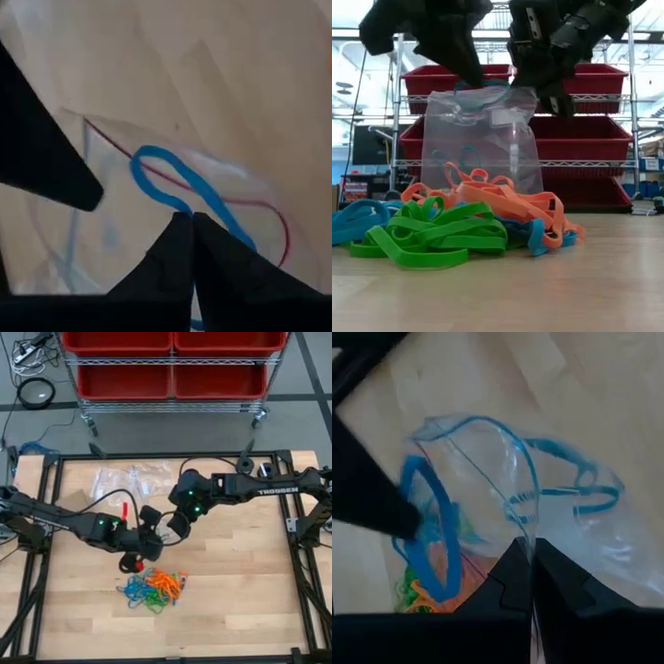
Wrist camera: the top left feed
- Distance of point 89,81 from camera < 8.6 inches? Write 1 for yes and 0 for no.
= 0
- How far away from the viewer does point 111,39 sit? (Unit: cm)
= 35.4
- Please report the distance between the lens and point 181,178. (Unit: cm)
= 29.9
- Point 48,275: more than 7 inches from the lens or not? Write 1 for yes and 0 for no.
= 1
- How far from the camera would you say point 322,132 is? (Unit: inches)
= 9.3
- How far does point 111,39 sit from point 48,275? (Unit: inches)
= 11.3
